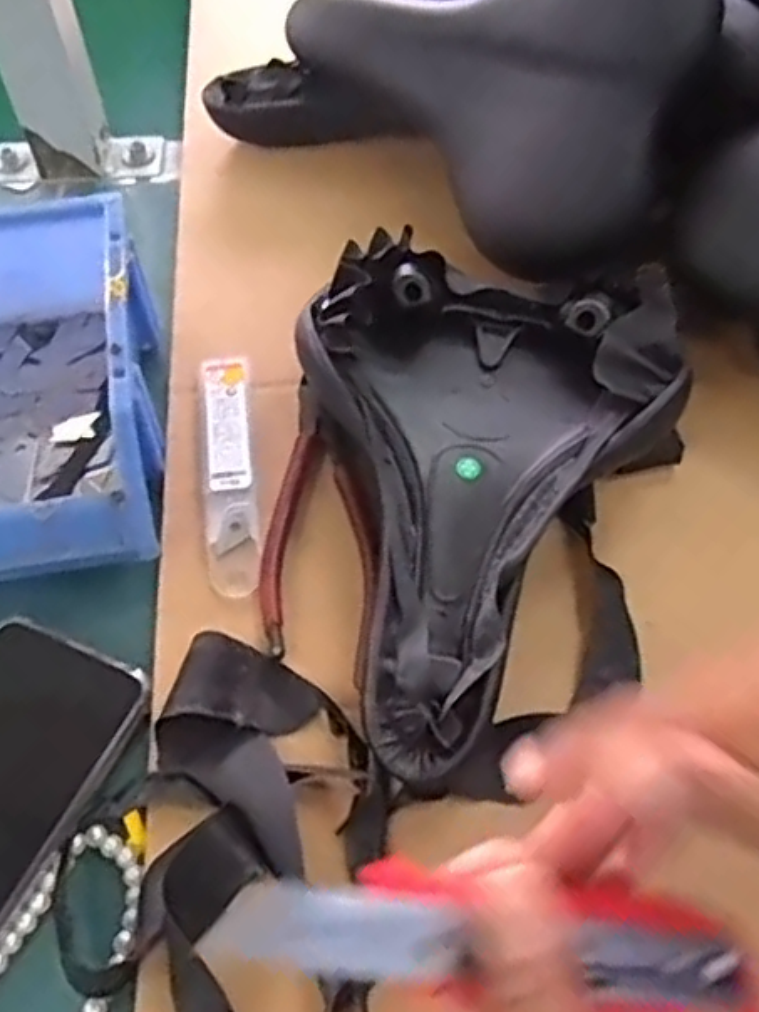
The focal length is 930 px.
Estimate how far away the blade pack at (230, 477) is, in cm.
43.0
